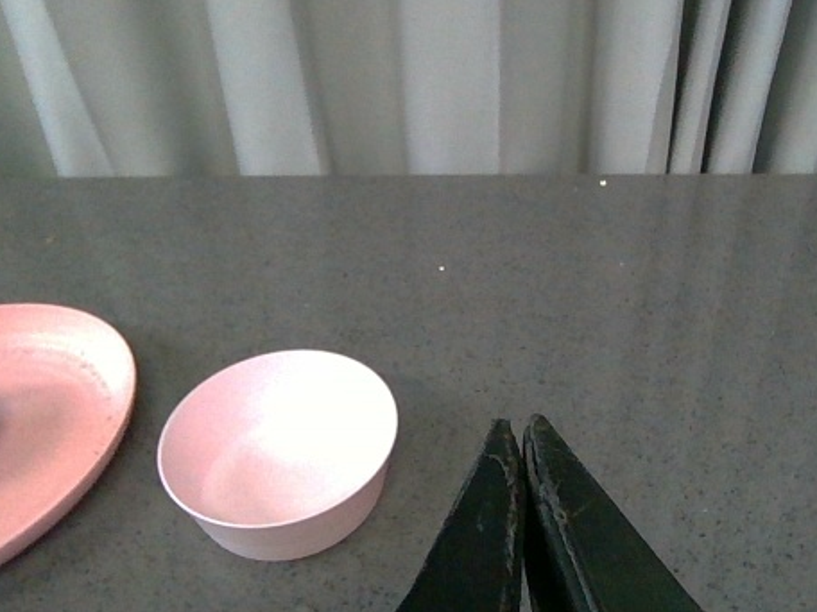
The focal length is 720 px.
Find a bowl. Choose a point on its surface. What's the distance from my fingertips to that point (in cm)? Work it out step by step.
Where the fingertips would meet: pixel (519, 437), depth: about 10.0 cm
Bowl: pixel (273, 455), depth: about 40.3 cm
Forward = object depth - fingertip depth = 40.3 - 10.0 = 30.3 cm
Right of the fingertips: about -11.5 cm
Down from the fingertips: about 7.8 cm
Total distance = sqrt(forward^2 + right^2 + down^2) = sqrt(30.3^2 + (-11.5)^2 + 7.8^2) = 33.3 cm
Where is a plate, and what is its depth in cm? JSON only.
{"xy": [45, 371], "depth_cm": 46.6}
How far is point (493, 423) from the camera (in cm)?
43.6
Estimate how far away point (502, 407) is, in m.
0.44
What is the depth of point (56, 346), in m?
0.48
